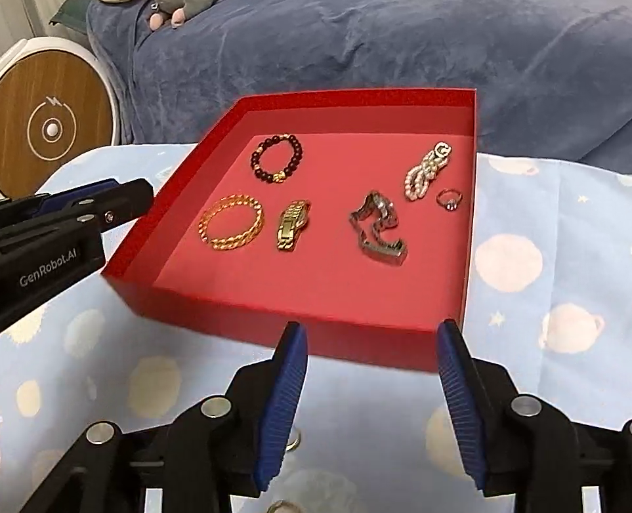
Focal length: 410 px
From this vantage point, how far off is point <520, 178> in cm? A rough figure will do.
about 29 centimetres
please estimate depth for point <347, 4>
Measure in cm. A rough figure will do.
about 74 centimetres
How far does point <184, 297> lie from the point of view of this shot in cm? A rough figure will do.
about 23 centimetres
From the camera, how far is point <525, 422> in cm? A rough figure will do.
about 7 centimetres
From where this photo was taken, how far away is point <434, 416> in cm? A rough figure will do.
about 20 centimetres
distance camera point <294, 365>
Measure in cm. A rough figure will do.
about 11 centimetres
Point <448, 213> — depth in cm? A rough figure will do.
about 29 centimetres
